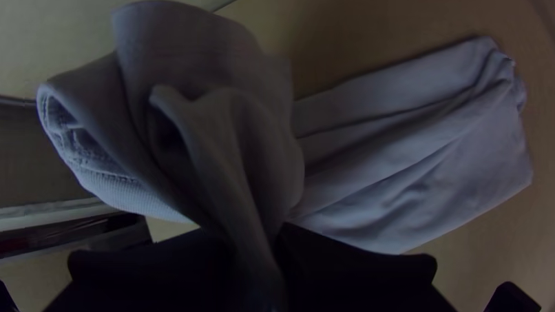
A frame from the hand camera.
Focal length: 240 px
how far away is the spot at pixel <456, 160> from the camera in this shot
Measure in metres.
~0.217 m

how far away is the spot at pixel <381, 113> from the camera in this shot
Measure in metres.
~0.245 m

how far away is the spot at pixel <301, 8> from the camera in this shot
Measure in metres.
~0.276 m

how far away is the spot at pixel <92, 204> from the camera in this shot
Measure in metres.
~0.419 m

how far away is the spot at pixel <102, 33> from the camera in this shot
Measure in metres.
~0.257 m

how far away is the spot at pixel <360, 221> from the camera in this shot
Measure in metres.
~0.248 m

